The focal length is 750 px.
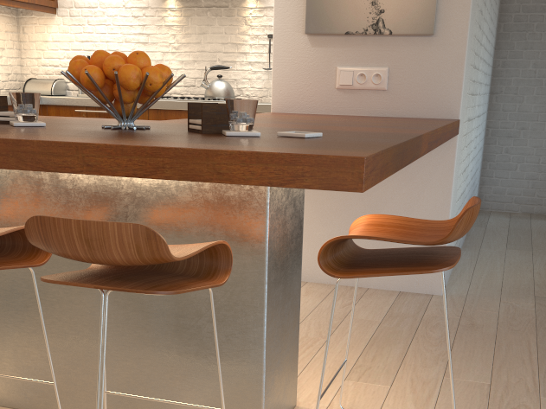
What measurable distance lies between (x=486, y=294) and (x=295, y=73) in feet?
5.16

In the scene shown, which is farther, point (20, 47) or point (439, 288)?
point (20, 47)

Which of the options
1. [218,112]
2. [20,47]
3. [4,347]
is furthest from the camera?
[20,47]

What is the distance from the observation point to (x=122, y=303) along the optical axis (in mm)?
2264

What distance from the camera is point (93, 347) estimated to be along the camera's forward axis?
7.60 ft

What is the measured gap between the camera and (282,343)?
7.59ft

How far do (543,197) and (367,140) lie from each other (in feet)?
17.7

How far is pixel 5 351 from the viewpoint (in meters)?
2.42

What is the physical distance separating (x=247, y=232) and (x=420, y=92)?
2135 millimetres

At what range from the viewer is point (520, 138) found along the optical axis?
23.1ft

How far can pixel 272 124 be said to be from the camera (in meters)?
2.90

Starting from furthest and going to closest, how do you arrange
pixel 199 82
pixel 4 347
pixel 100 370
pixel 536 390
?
pixel 199 82 → pixel 536 390 → pixel 4 347 → pixel 100 370

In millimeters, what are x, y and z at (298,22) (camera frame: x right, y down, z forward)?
(133, -923, 4126)

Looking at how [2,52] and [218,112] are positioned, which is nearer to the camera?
[218,112]

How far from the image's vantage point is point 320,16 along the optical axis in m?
4.06

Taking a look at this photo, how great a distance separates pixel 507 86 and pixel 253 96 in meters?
2.26

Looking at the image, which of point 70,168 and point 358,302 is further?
point 358,302

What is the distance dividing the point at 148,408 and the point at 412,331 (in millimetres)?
1528

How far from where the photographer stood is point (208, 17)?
7147mm

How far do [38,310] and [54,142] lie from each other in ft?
2.55

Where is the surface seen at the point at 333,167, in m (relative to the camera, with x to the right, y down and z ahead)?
(0.13, -0.07, 1.60)

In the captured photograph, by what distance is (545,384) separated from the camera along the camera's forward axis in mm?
2804

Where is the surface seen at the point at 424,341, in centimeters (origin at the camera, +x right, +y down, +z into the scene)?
(67, 60, 328)
